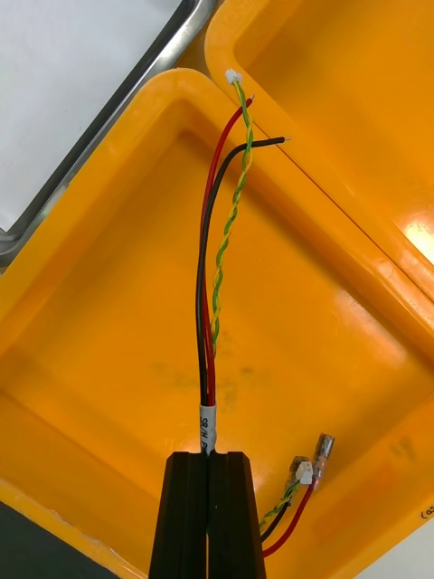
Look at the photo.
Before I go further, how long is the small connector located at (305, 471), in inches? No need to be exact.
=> 1
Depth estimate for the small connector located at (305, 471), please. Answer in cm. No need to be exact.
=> 32
